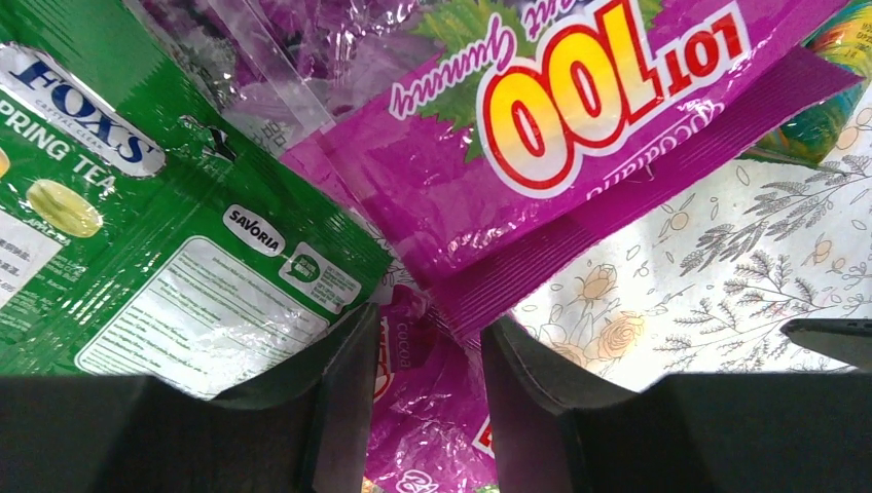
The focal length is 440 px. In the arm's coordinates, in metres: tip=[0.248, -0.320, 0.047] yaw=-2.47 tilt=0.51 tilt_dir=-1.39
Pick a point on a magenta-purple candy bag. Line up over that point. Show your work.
Magenta-purple candy bag: pixel (428, 452)
Spot straight below the gripper: (411, 265)
Offset right in the picture ≈ -0.006 m, ignoring height (the point only appears right of the landing spot because of the viewpoint)
Offset up in the picture ≈ -0.043 m
Picture right, in the arm's axes = (cos(yaw), sin(yaw)) = (cos(-2.47), sin(-2.47)) = (-0.783, -0.622)
Picture up, in the arm's axes = (-sin(yaw), cos(yaw)) = (0.622, -0.783)
Move = offset right × picture right + offset up × picture up = -0.006 × (-0.783, -0.622) + (-0.043) × (0.622, -0.783) = (-0.022, 0.037) m
Target = tip + move = (0.248, -0.320) + (-0.022, 0.037) = (0.226, -0.283) m
Length of the move = √((-0.022)² + 0.037²) = 0.043 m
Lined up already (within 0.02 m)? 0.043 ≥ 0.02, so no
